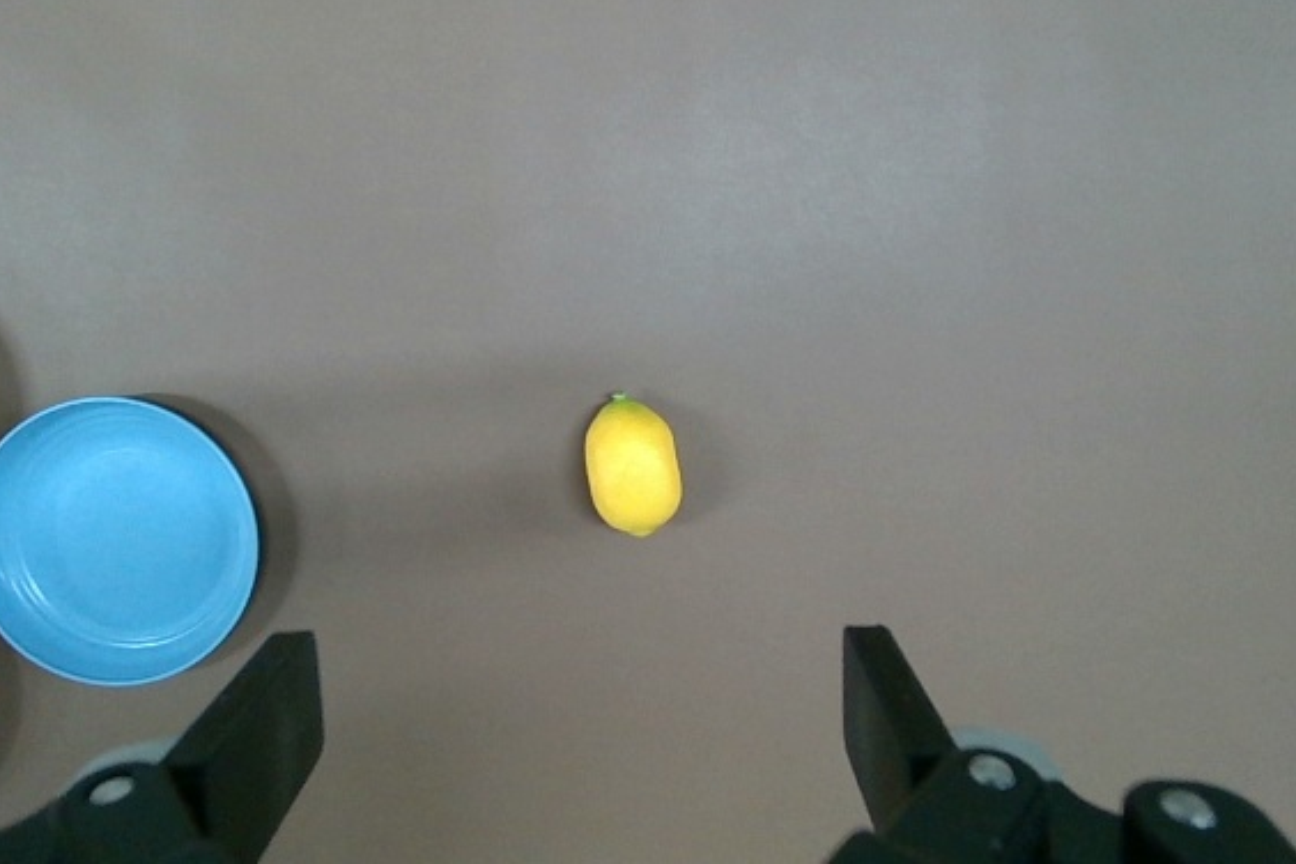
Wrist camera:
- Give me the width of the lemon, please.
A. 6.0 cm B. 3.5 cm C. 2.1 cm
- A
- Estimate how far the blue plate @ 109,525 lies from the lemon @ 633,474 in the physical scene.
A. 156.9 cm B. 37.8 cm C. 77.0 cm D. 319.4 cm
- B
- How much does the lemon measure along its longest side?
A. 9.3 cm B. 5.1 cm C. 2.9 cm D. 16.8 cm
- A
